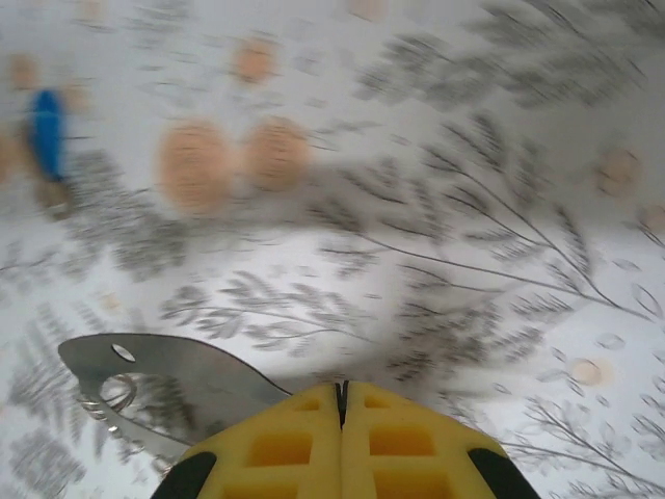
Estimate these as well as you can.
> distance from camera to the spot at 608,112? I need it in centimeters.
12.2 cm
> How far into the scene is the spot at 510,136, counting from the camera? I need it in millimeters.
133 mm
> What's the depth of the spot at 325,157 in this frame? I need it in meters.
0.157 m
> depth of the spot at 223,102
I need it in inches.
6.7 in
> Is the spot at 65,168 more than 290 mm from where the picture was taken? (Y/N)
N
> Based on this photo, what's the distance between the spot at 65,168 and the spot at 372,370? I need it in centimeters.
18.5 cm
